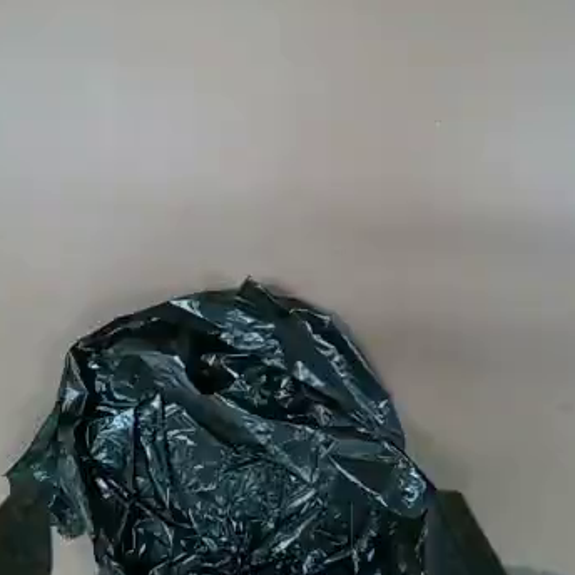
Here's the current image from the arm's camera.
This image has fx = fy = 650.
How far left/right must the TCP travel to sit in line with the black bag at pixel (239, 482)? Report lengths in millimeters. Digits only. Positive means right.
-32
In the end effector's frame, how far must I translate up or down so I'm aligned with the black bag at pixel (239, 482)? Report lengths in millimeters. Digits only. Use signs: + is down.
175
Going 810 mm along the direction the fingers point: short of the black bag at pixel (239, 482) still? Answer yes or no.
no
